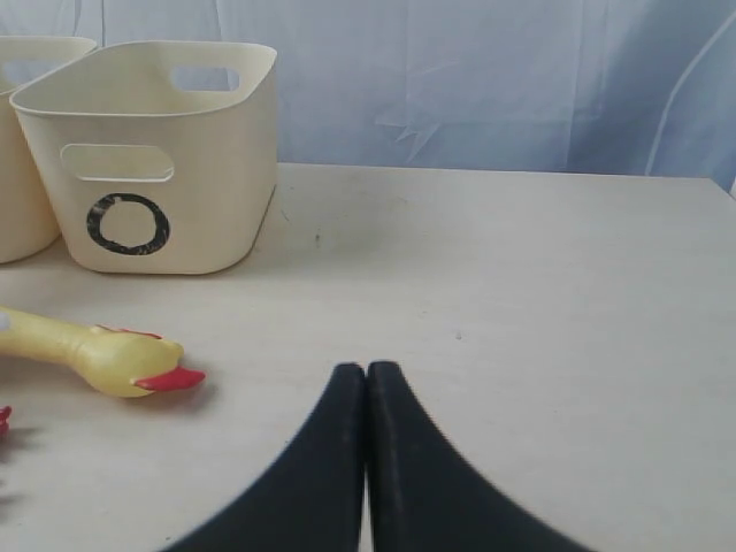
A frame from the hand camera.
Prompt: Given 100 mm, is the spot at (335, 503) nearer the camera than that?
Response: Yes

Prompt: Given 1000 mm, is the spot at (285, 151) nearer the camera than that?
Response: Yes

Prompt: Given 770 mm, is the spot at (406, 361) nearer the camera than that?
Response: Yes

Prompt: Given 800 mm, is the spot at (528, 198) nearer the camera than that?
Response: Yes

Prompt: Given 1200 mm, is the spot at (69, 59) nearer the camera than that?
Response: Yes

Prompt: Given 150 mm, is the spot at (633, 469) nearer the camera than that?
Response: No

